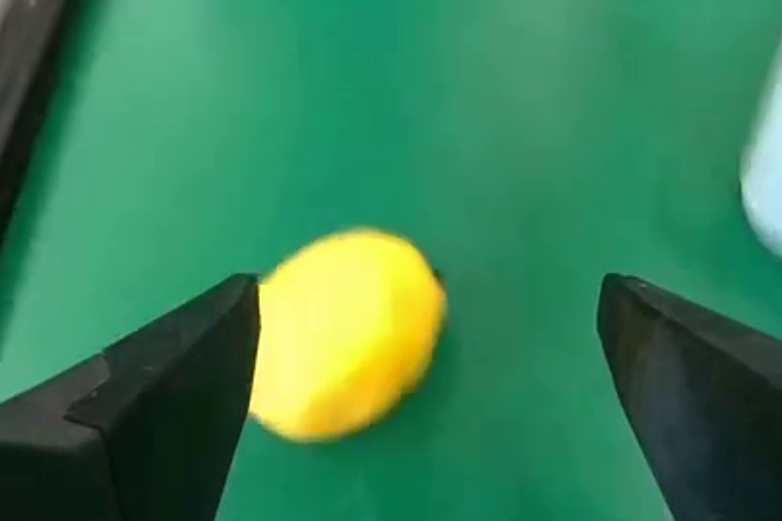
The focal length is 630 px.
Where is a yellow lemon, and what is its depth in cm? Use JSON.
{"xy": [351, 299], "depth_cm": 17.0}
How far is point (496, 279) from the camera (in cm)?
20.6
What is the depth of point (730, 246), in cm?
19.6
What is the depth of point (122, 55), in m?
0.297
